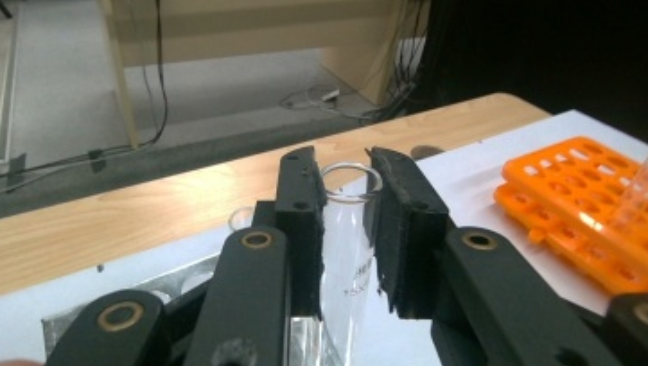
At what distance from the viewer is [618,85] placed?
102.5 centimetres

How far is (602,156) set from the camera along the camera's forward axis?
36.2cm

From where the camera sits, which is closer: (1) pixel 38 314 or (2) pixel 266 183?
(1) pixel 38 314

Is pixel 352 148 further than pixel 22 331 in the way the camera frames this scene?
Yes

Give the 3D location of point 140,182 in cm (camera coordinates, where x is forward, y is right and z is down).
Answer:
(135.0, -65.0, -0.3)

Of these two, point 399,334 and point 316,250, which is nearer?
point 316,250

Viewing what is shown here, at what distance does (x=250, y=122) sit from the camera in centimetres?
173.1

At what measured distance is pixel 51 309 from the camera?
0.763ft

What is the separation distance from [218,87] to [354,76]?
2.333ft

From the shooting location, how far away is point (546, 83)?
1.192 m

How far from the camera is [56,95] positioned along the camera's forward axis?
69.42 inches

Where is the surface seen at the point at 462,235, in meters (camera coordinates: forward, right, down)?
(0.076, 0.026, 0.010)

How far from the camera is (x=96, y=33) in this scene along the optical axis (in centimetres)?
243.9

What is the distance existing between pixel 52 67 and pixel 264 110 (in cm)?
121.7

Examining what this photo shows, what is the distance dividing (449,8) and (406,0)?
0.421 metres

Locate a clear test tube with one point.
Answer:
(347, 230)

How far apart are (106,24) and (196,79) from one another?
825 mm

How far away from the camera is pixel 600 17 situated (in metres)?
1.024
